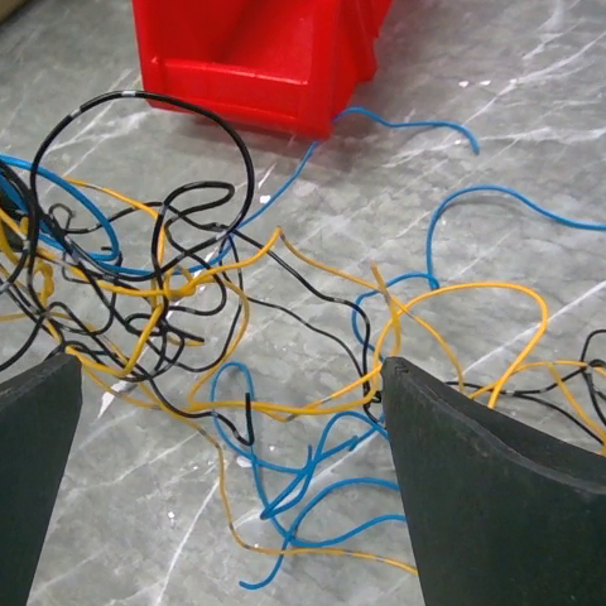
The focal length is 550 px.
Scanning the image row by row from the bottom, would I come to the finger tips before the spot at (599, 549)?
no
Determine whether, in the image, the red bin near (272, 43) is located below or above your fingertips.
above
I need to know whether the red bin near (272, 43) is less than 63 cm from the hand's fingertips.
yes
